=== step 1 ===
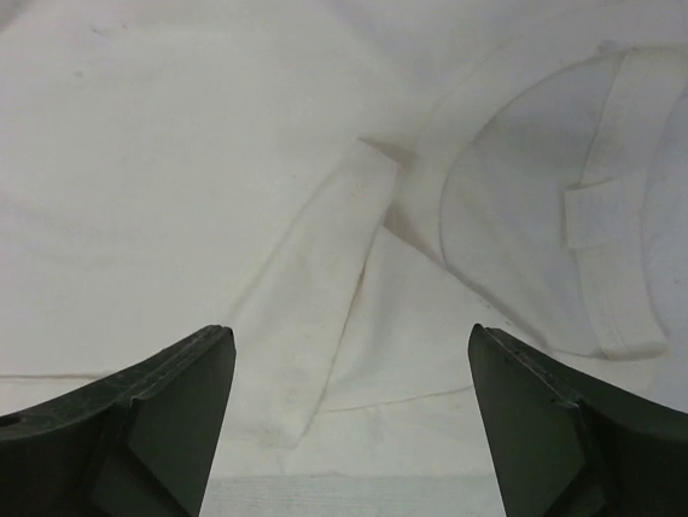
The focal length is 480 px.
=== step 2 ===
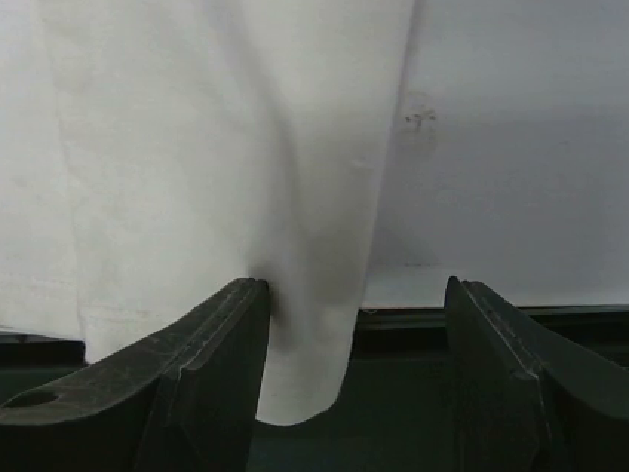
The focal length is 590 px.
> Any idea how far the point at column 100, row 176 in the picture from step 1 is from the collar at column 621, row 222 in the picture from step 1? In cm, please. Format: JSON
{"answer_cm": 26.6}
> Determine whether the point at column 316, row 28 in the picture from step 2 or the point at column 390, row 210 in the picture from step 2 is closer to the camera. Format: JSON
{"answer": "point at column 316, row 28 in the picture from step 2"}
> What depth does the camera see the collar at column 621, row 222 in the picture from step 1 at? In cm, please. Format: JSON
{"answer_cm": 22.5}
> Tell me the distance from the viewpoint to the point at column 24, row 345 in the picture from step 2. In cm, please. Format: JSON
{"answer_cm": 19.7}
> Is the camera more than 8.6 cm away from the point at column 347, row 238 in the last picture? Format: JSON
{"answer": true}
